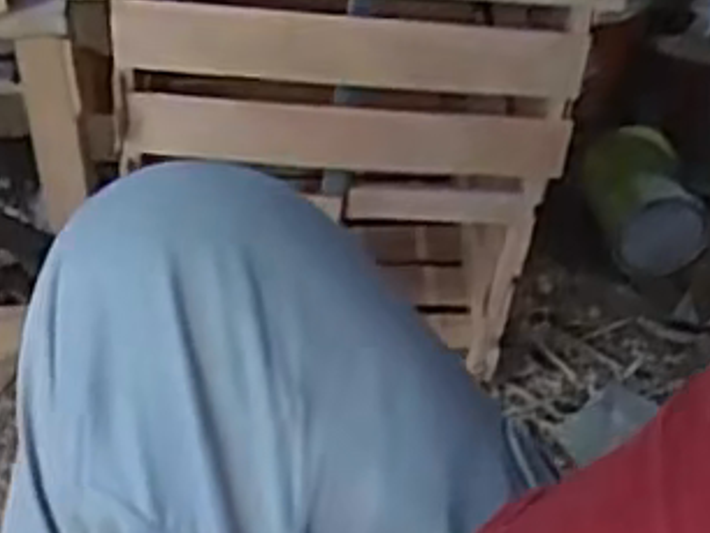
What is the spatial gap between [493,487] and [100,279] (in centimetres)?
16.5

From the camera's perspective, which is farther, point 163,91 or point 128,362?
point 163,91

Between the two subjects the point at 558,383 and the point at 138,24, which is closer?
the point at 138,24

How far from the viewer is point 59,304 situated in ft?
1.597

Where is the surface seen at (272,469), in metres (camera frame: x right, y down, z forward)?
(-0.029, 0.070, 0.445)

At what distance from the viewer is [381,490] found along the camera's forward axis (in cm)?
45.8

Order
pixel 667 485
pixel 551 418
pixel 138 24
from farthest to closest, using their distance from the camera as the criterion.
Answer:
pixel 551 418 > pixel 138 24 > pixel 667 485

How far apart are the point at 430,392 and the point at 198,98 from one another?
532mm

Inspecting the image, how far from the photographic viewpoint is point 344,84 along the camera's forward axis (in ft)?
3.224

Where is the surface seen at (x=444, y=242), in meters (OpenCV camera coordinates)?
(0.090, -0.024, 1.315)

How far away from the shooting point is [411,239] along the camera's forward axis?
4.342ft

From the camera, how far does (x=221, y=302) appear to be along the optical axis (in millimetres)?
455

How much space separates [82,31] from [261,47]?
0.205m

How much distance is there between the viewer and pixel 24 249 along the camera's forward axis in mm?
1206

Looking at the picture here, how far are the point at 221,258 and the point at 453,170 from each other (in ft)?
2.040

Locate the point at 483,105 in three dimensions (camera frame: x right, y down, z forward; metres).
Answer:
(0.099, -0.123, 1.016)

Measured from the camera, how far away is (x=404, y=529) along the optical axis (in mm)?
459

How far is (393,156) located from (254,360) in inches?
24.08

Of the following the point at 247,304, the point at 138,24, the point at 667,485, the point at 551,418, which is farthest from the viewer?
the point at 551,418

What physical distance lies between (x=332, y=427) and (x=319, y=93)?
0.563m

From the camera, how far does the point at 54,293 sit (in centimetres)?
49.6

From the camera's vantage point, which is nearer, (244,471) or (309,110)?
(244,471)

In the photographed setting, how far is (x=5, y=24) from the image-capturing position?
1.013 m
